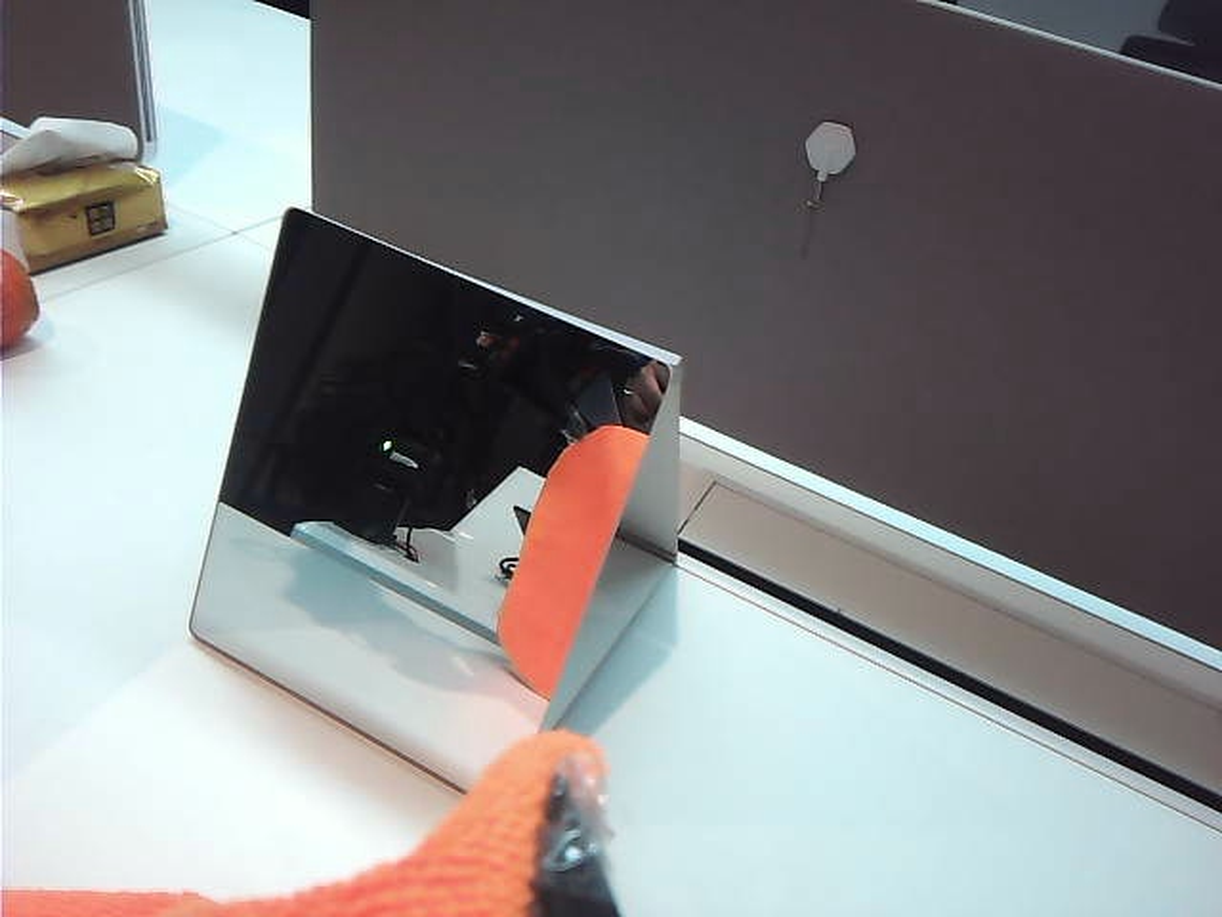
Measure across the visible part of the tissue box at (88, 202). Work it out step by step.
Physical size: about 12.4 cm
Edges: (18, 224), (159, 181)
Size in the image = sqrt((159 - 18)^2 + (224 - 181)^2) = 147 px
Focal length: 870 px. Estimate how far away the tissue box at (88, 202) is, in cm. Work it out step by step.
Depth = focal length * physical size / size in the image = 870 * 12.4 / 147 = 73.4 cm
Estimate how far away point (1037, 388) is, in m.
0.562
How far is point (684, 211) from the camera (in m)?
0.609
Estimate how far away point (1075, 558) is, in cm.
60.7
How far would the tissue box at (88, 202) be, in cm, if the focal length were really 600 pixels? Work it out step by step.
Depth = focal length * physical size / size in the image = 600 * 12.4 / 147 = 50.6 cm
